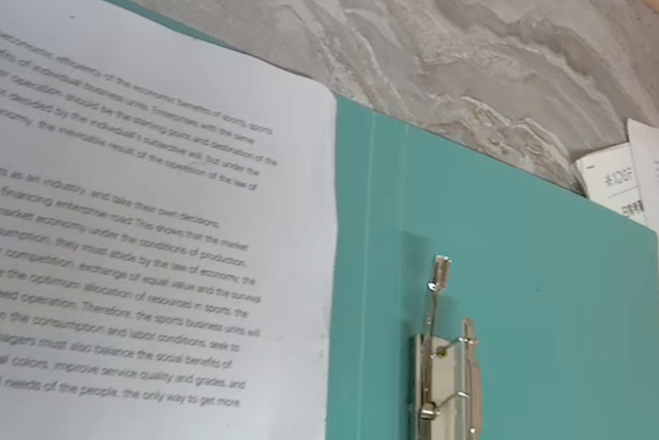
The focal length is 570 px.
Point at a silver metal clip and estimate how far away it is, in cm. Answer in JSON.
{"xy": [446, 399], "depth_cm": 26.3}
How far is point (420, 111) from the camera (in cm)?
31.6
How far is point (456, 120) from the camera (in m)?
0.332
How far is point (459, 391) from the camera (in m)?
0.265
